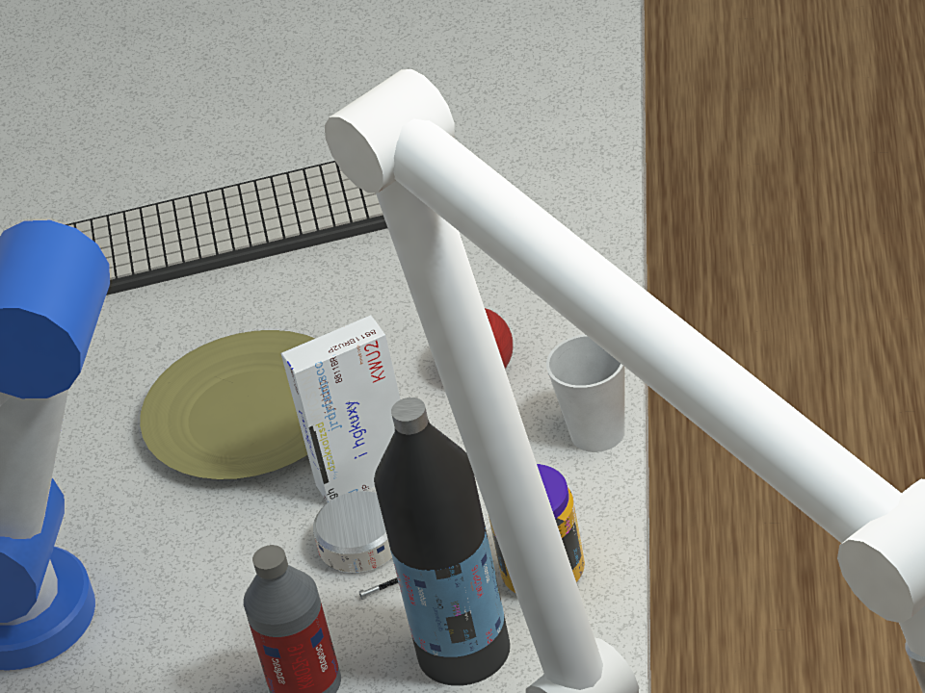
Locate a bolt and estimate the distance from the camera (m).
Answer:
(377, 588), 2.716 m

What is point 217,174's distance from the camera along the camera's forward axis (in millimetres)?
3260

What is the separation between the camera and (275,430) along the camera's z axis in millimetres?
2911

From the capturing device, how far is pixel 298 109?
3330 mm

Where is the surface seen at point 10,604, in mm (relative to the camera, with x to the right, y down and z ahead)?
(-426, 244, 2669)

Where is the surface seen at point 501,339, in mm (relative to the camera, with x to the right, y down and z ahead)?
(40, -7, 2883)

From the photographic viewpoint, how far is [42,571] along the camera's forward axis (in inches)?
105.20

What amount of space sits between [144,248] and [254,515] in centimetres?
45.1

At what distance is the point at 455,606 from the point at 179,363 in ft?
1.890

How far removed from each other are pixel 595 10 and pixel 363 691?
107.7 centimetres

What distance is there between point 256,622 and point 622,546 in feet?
1.249

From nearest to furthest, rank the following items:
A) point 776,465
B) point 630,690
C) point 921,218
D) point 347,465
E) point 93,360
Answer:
point 776,465
point 630,690
point 347,465
point 93,360
point 921,218

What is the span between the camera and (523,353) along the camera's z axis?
9.666 feet

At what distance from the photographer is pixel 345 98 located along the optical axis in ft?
10.930

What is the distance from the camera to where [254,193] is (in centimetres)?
319.3

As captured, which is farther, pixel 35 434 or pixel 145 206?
pixel 145 206

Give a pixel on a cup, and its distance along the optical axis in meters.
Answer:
(589, 393), 2.752 meters

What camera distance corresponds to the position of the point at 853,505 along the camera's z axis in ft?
6.189

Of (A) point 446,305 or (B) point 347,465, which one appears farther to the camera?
(B) point 347,465
